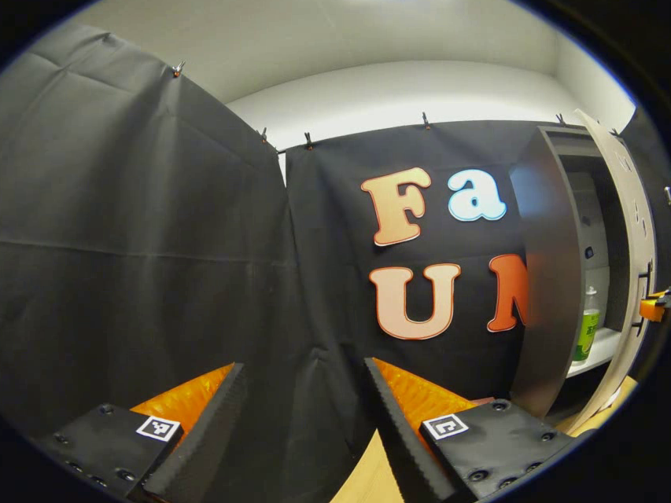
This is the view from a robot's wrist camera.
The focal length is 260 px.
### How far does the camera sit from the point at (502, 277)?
29.3 inches

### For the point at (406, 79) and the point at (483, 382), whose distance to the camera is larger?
The point at (406, 79)

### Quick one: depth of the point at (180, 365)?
14.2 inches

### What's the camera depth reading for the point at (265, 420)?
21.5 inches

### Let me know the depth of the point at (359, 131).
41.4 inches

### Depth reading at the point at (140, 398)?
9.8 inches

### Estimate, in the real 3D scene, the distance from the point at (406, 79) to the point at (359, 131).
33.6 inches

